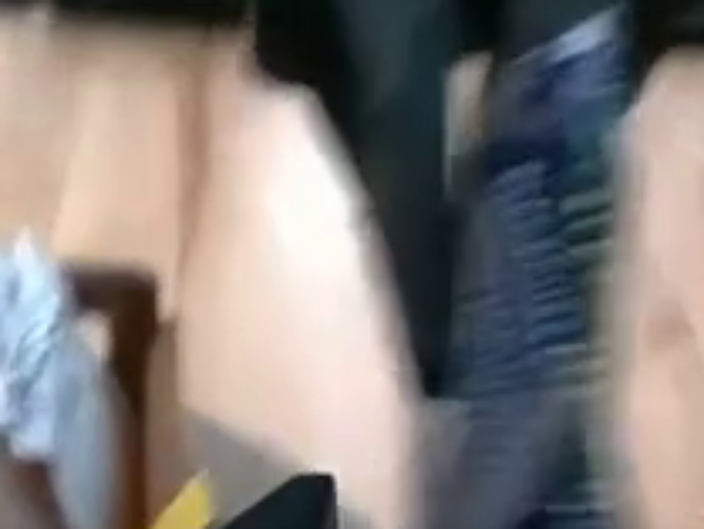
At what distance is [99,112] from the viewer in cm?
49.3

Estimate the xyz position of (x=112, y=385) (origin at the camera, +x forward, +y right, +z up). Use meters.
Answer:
(0.272, -0.058, -0.030)

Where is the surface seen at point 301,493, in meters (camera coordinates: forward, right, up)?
(0.099, -0.004, -0.021)

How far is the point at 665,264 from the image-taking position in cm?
42.5

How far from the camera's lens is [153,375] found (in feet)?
0.87

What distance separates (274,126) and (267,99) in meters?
0.03

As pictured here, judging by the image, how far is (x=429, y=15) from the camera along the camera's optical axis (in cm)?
14.7

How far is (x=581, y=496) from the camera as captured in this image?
0.10 metres

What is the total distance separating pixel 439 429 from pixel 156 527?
0.346ft

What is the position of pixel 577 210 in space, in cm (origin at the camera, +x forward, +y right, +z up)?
(11.6, 2.4, 0.6)

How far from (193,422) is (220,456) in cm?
1.6

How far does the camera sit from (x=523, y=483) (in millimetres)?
107

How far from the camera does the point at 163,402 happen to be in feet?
0.85

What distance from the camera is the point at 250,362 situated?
0.35 m

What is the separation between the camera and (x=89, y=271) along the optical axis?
273 millimetres
